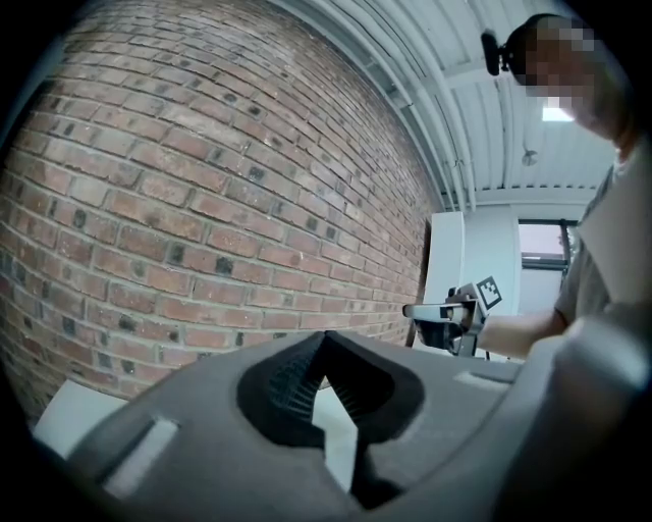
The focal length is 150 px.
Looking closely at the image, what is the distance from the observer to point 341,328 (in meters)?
0.571

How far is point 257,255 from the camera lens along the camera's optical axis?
1.173ft

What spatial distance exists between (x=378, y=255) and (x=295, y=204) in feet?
1.520

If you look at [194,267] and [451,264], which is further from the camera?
[451,264]

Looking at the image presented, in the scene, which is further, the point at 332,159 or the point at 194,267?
the point at 332,159

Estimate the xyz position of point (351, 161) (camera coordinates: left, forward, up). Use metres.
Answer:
(-0.103, 0.555, 0.395)

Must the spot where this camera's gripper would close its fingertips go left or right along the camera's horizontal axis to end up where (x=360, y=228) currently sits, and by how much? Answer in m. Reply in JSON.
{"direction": "right", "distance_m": 0.128}

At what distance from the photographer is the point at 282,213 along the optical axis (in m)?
0.393

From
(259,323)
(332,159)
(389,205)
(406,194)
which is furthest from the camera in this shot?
(406,194)

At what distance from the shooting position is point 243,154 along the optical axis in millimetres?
309

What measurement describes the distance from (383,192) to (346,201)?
30.3 cm

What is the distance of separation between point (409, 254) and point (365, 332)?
23.92 inches

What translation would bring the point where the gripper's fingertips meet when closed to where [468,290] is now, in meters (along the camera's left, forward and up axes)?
(-0.261, 0.118, -0.005)

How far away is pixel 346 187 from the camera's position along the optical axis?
0.544 meters

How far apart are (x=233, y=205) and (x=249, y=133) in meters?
0.203

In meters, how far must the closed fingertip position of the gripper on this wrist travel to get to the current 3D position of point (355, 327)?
0.582

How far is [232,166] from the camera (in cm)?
29.7

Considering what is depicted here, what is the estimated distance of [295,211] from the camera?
418 mm

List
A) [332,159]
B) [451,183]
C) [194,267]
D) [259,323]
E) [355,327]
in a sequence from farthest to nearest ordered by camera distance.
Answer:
[451,183], [355,327], [332,159], [259,323], [194,267]

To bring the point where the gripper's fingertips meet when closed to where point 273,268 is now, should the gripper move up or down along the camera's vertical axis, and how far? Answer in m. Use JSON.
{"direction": "up", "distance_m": 0.030}

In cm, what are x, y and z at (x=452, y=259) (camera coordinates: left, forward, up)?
(-96.7, 98.3, 0.0)

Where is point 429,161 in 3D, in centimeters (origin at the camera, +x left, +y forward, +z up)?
(-131.5, 155.1, 125.2)

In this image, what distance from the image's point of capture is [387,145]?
75.5 centimetres

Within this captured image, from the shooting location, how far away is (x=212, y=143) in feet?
0.840

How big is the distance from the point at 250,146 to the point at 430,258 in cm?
134.3

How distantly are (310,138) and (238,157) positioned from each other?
9.83 inches
